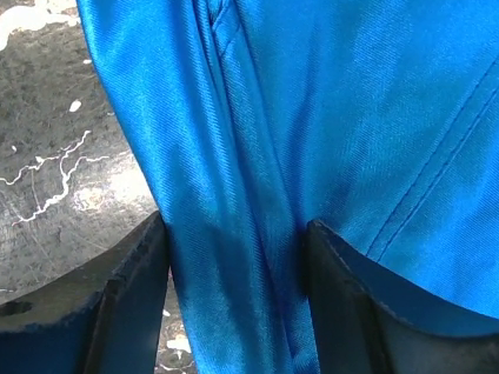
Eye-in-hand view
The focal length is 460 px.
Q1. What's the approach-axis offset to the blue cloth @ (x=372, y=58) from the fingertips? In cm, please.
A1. 3.0

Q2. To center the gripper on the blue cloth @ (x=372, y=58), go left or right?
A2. right

